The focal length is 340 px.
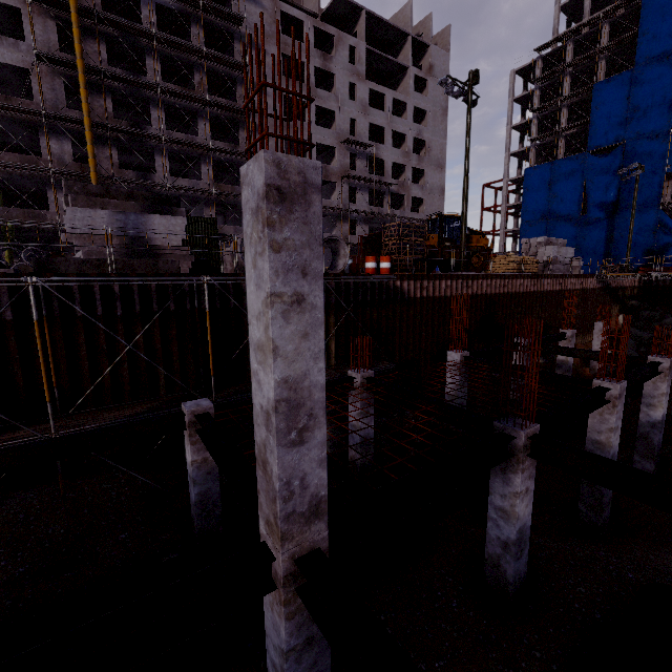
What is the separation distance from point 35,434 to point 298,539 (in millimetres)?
8854

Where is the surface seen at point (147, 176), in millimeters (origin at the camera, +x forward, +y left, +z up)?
(30406, 17056, 14395)

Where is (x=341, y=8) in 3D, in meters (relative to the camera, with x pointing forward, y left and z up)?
(40.75, -0.70, 39.67)

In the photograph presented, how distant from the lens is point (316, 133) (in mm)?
39188

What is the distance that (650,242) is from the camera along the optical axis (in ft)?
131

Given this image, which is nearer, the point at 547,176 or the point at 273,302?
the point at 273,302

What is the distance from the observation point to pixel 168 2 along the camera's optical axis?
2966cm

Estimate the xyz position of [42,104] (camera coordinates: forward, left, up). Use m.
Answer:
(25.98, 22.70, 17.90)

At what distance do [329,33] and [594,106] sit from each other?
34.5 m

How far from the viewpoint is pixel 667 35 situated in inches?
1458

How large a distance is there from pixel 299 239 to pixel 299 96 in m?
1.30

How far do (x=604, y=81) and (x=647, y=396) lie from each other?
4995cm

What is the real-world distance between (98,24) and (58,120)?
8.65 meters

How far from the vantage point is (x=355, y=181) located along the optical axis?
4272 centimetres

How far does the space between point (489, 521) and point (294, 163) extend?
7762mm

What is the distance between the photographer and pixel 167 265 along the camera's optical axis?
482 inches

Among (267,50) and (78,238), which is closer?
(78,238)

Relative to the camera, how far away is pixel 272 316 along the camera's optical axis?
10.4 ft

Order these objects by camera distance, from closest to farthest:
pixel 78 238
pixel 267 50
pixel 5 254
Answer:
pixel 78 238
pixel 5 254
pixel 267 50

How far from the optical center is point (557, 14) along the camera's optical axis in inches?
1971

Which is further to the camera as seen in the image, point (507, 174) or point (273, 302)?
point (507, 174)

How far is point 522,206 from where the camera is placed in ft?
169

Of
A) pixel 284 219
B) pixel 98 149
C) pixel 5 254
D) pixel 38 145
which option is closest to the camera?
pixel 284 219
